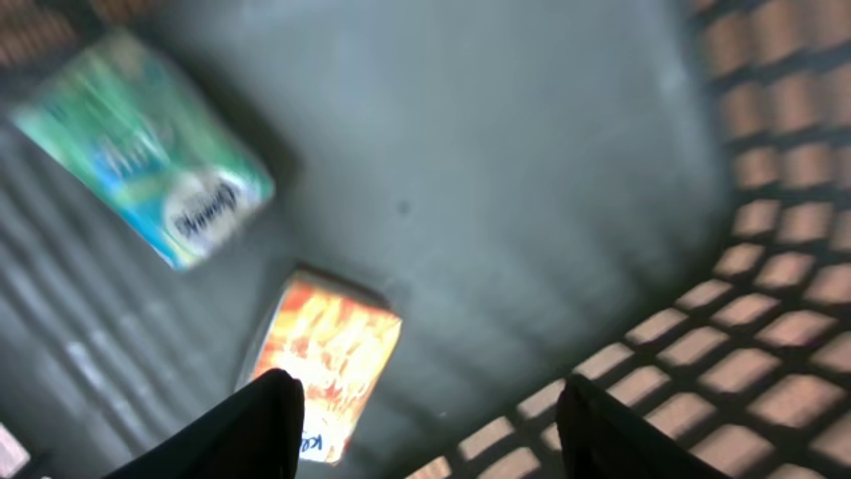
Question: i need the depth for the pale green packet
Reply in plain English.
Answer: Approximately 15.1 centimeters.

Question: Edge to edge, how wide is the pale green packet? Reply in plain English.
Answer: About 5.1 centimeters.

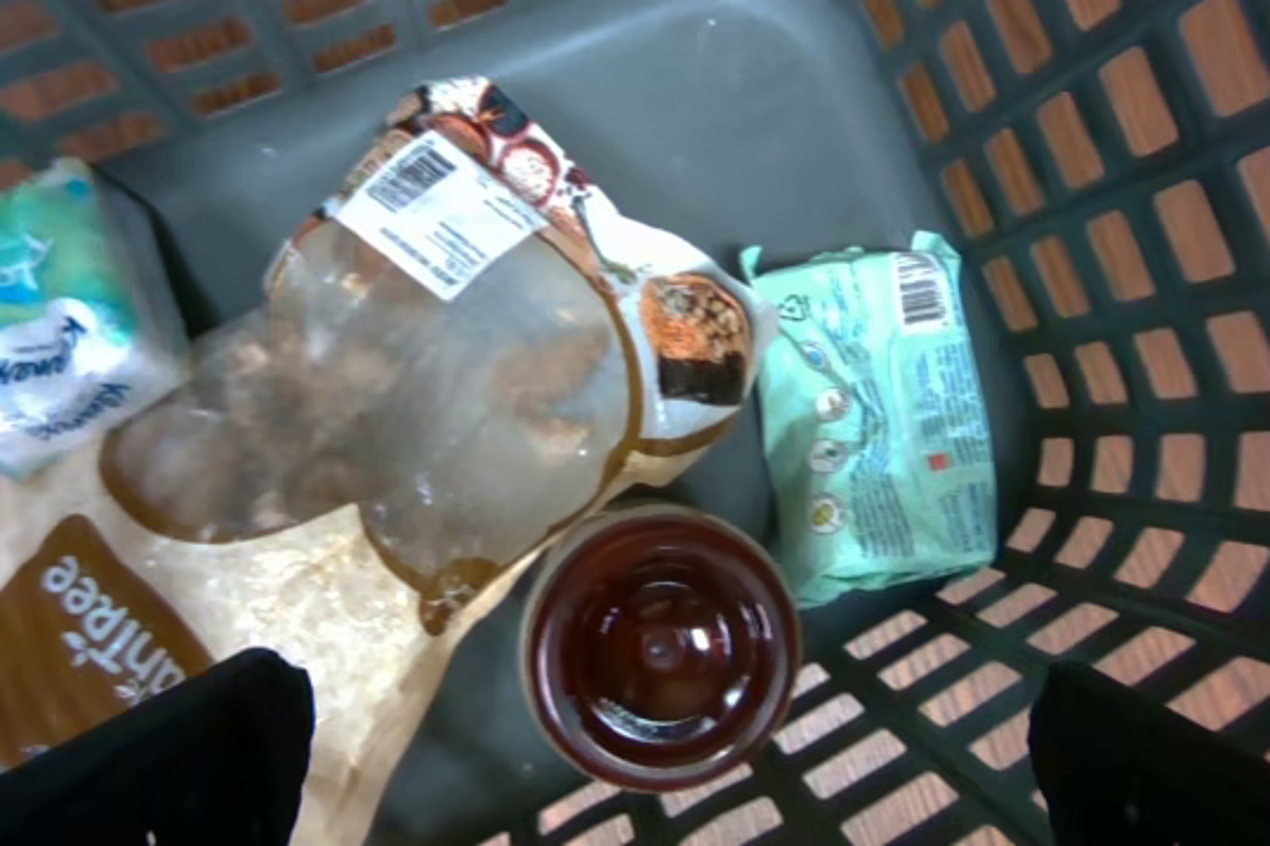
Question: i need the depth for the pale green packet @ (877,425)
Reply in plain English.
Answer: Approximately 24.4 centimeters.

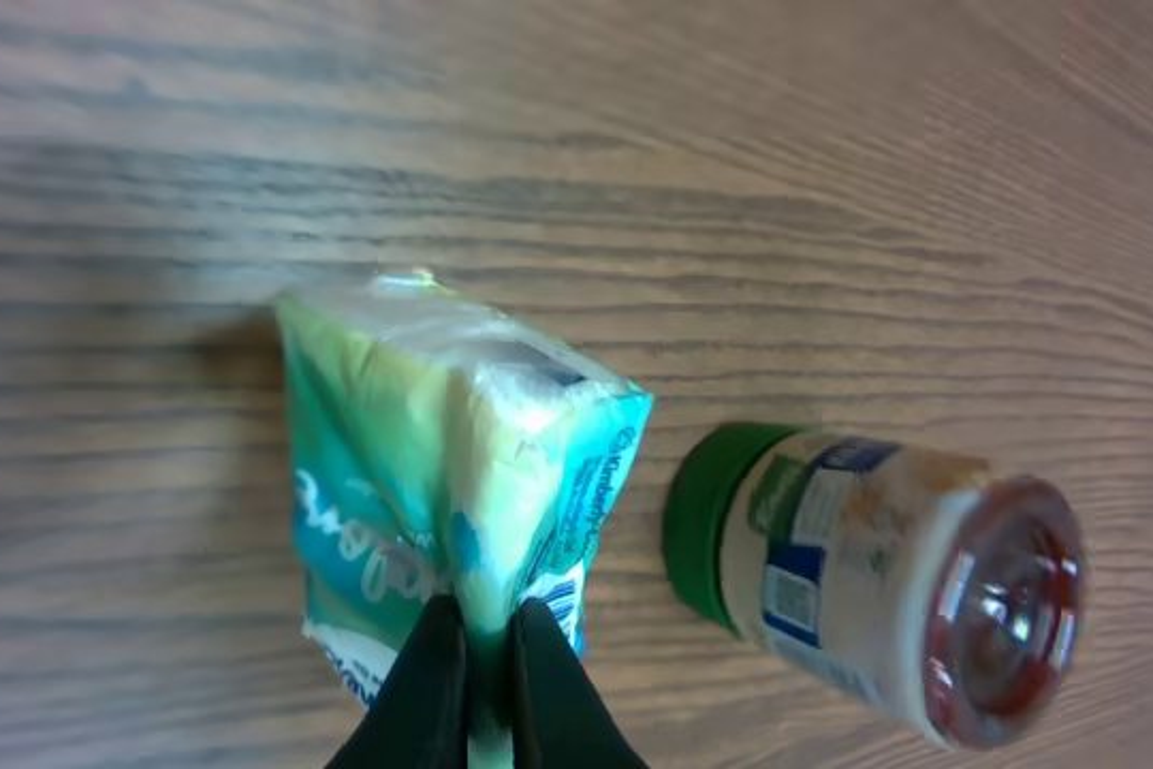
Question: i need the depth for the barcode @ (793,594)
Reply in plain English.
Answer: Approximately 16.8 centimeters.

